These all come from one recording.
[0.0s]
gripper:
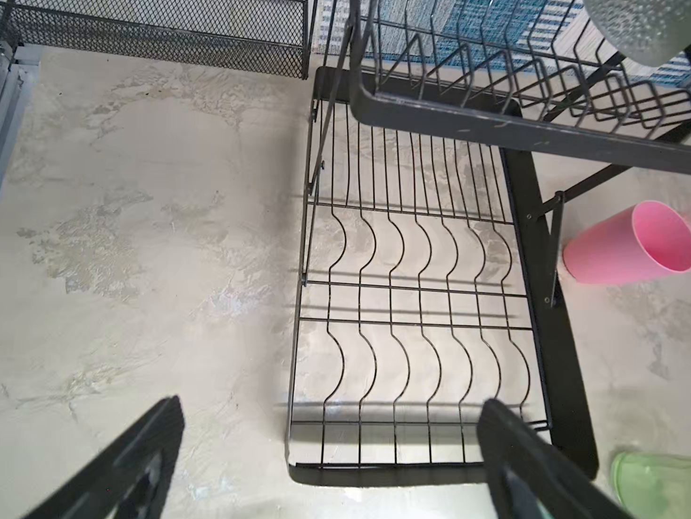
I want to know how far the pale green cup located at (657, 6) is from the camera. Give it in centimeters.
18.5 cm

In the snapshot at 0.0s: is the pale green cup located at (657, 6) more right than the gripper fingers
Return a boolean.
True

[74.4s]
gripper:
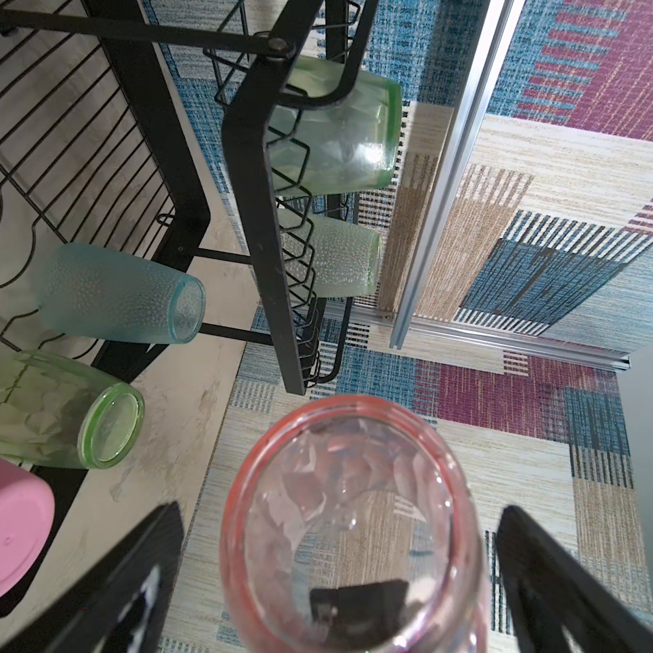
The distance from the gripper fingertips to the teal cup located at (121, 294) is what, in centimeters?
28.0 cm

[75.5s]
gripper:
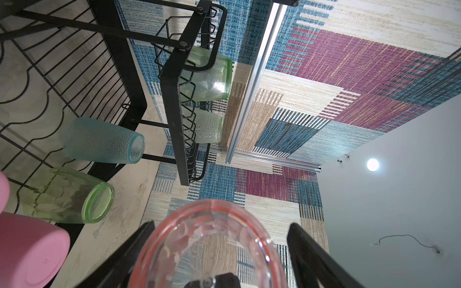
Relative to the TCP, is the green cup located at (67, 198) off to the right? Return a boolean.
False

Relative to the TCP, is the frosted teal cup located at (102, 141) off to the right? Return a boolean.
False

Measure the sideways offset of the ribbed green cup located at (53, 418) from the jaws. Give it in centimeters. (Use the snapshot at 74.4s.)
20.5 cm left

